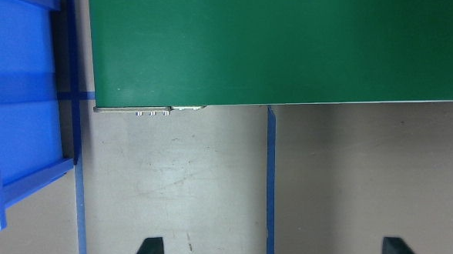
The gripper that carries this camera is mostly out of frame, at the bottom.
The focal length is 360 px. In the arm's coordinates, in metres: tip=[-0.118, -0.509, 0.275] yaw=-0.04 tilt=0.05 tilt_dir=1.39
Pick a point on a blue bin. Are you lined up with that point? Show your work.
Blue bin: at (33, 162)
Spot straight below the gripper: (258, 148)
Error right in the picture ≈ -0.240 m
Error up in the picture ≈ 0.000 m
Picture right, in the arm's axes = (cos(yaw), sin(yaw)) = (cos(-0.04), sin(-0.04)) = (0.999, -0.040)
Picture up, in the arm's axes = (-sin(yaw), cos(yaw)) = (0.040, 0.999)
Move = error right · picture right + error up · picture up = -0.240 · (0.999, -0.040) + 0.000 · (0.040, 0.999) = (-0.240, 0.010) m
New position = tip + move = (-0.118, -0.509) + (-0.240, 0.010) = (-0.358, -0.499) m
Length of the move = √((-0.240)² + 0.010²) = 0.240 m
Lined up (within 0.02 m)? 0.240 ≥ 0.02, so no
